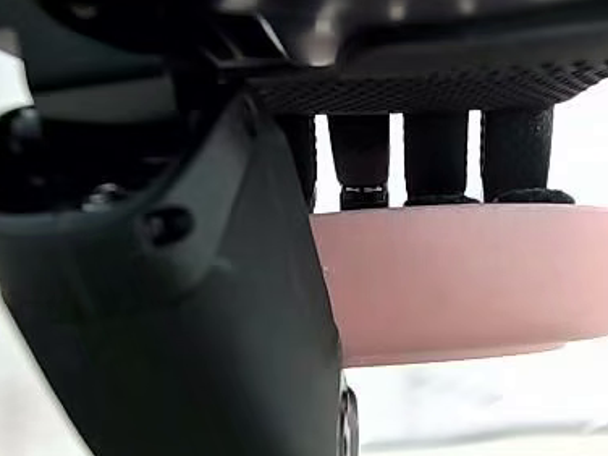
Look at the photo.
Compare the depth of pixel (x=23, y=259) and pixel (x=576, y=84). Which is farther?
pixel (x=576, y=84)
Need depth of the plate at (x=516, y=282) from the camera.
~0.077m
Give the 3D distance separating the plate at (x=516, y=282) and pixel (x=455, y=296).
~0.011m
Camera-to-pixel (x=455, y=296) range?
~0.079m
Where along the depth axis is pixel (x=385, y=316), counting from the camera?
~0.081m
